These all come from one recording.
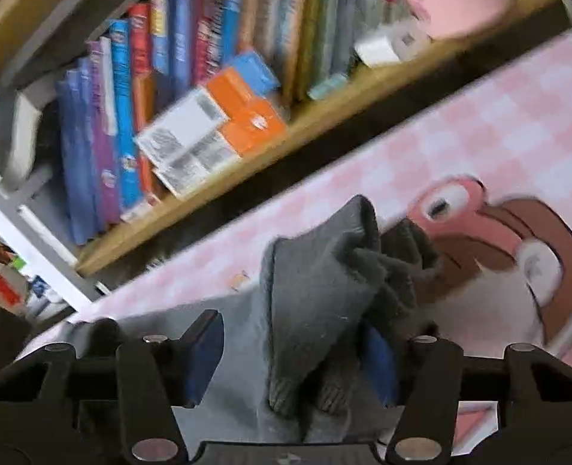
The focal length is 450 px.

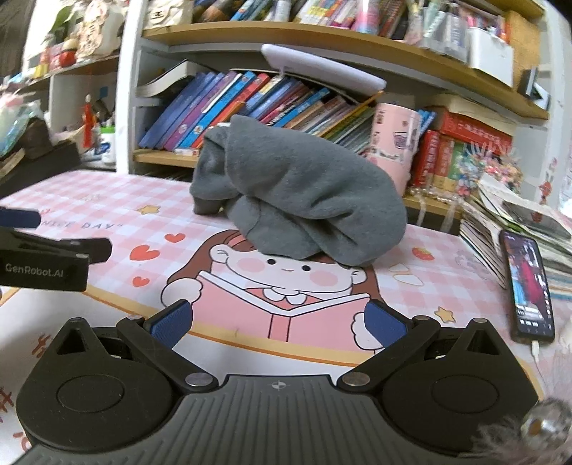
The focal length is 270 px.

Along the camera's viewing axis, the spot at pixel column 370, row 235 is 25.3 cm out.
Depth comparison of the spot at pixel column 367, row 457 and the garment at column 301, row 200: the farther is the garment at column 301, row 200.
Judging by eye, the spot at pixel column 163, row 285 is 21.7 cm from the camera.
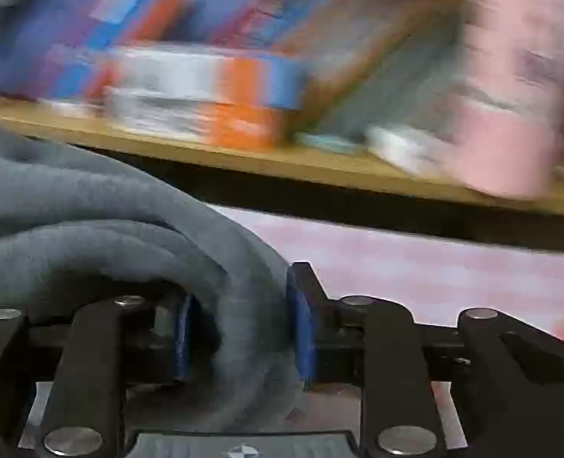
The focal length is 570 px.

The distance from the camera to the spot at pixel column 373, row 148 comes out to 46.4 cm.
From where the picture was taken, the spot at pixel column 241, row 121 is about 46.7 cm away.
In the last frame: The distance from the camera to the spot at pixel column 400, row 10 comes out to 45.0 cm.
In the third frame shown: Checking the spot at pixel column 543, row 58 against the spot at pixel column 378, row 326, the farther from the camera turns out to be the spot at pixel column 543, row 58.
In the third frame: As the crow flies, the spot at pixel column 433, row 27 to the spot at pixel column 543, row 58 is 11.9 cm.
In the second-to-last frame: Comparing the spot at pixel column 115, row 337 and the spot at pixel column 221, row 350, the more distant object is the spot at pixel column 221, row 350.
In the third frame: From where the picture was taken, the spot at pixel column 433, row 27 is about 44.8 cm away.
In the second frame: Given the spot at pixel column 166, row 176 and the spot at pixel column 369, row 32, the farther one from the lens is the spot at pixel column 166, row 176.
